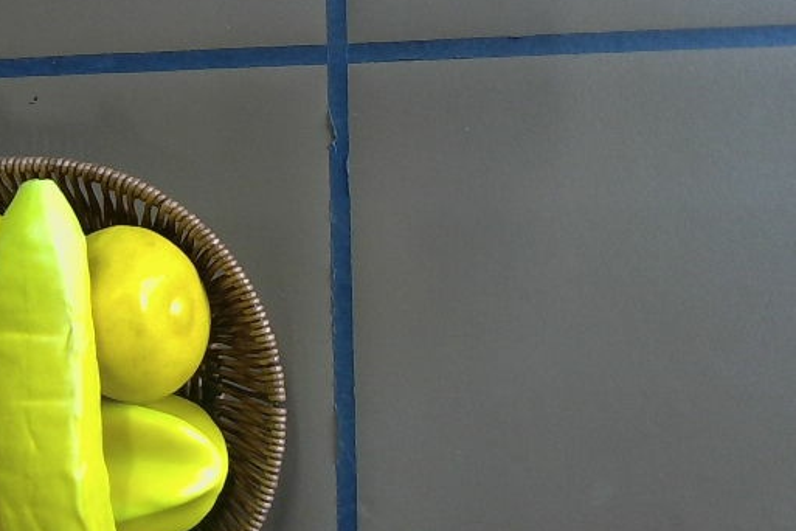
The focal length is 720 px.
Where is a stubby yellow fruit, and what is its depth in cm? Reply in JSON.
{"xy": [151, 315], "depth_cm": 29.7}
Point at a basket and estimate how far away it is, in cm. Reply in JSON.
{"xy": [238, 385], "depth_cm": 34.7}
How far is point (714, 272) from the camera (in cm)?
34.9
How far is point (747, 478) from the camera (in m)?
0.35
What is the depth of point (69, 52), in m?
0.38
